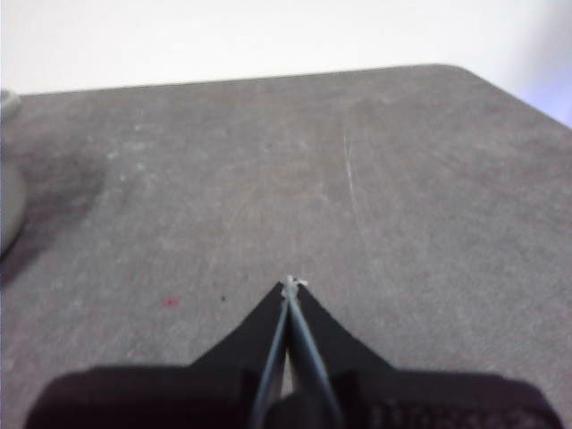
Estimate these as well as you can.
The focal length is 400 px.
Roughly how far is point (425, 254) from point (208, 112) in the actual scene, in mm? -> About 400 millimetres.
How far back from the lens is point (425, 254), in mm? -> About 320 millimetres.
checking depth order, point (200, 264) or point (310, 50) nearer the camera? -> Point (200, 264).
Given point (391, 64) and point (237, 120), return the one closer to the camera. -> Point (237, 120).
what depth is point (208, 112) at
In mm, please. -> About 593 millimetres.
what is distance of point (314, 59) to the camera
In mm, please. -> About 711 millimetres.
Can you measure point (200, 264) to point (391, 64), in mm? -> About 583 millimetres.
